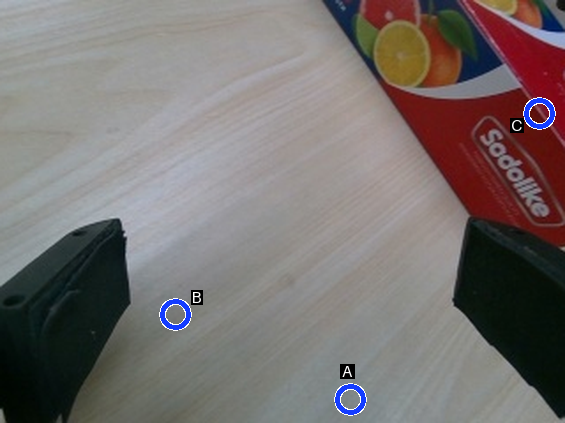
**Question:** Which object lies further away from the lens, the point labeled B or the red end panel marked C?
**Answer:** I think the red end panel marked C.

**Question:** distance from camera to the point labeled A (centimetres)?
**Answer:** Roughly 14.1 centimeters.

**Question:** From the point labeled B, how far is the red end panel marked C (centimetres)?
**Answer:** ~16.0 centimeters

